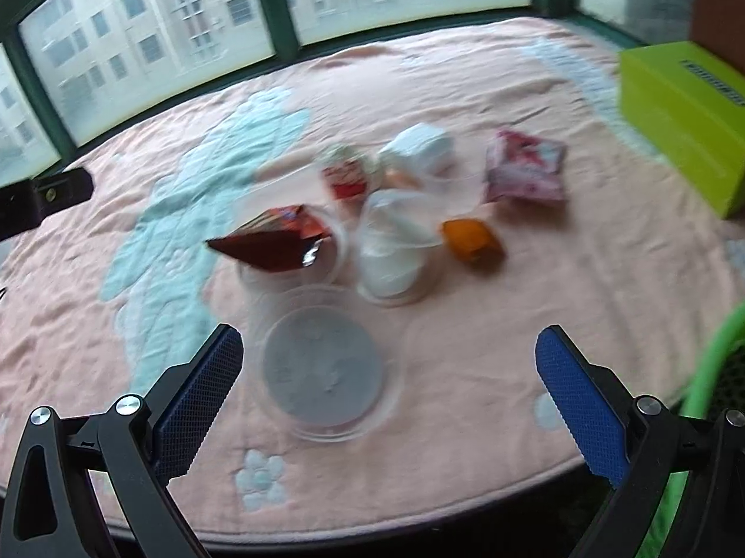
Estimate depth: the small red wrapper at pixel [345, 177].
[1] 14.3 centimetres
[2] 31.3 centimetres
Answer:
2
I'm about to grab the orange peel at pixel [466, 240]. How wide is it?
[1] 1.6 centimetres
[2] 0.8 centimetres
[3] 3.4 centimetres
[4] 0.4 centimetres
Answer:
3
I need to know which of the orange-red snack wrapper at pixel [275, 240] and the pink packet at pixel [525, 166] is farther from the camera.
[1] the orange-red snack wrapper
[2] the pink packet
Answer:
2
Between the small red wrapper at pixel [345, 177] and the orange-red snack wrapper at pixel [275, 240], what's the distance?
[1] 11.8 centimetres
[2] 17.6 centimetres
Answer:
1
